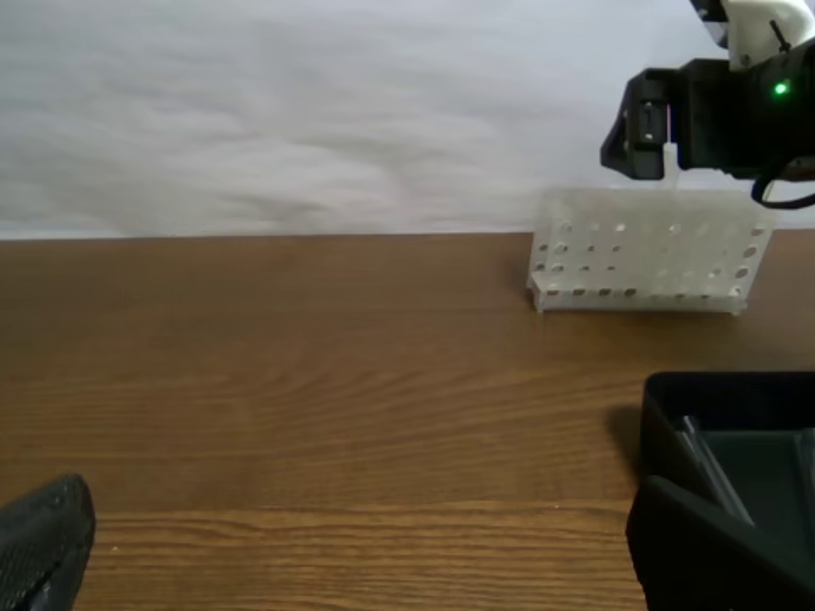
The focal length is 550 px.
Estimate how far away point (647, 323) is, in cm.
46.7
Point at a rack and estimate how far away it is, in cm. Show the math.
Position in the image: (649, 255)
Edge pixels: (532, 248), (765, 252)
Size in the image = sqrt((765 - 532)^2 + (252 - 248)^2) = 233 px
Actual size ≈ 18.5 cm
Distance from the camera = focal length * actual size / size in the image = 550 * 18.5 / 233 = 43.7 cm
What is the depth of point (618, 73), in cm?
55.2
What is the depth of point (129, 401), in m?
0.39
